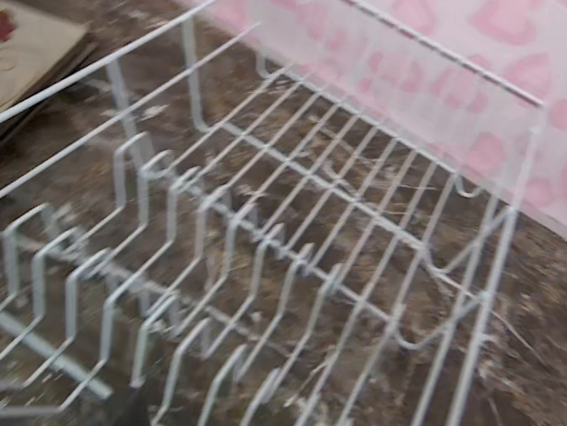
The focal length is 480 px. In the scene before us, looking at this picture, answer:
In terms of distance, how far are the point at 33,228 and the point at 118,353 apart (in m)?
0.122

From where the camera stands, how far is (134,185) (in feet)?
1.540

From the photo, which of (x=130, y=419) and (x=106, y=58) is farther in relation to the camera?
(x=106, y=58)

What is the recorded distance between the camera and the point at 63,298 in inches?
15.99

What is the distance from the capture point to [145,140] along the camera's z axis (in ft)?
1.638

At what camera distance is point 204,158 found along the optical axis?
498 mm

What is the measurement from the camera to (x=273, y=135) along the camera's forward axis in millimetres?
529

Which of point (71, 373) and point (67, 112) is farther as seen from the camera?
point (67, 112)

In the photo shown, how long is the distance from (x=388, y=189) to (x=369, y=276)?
10.4cm

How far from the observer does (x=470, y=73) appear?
50.0cm

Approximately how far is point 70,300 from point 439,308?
29.8 cm

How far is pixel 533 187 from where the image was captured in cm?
54.0

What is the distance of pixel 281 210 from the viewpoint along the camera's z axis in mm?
476

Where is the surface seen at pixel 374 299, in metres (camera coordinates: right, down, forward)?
(0.084, 0.070, 0.437)

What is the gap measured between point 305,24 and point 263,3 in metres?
0.063

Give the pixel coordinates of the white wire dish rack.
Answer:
[264, 224]

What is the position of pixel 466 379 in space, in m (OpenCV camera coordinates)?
(0.156, 0.129, 0.405)

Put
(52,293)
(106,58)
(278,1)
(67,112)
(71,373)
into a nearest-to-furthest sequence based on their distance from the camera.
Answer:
(71,373) → (52,293) → (67,112) → (106,58) → (278,1)
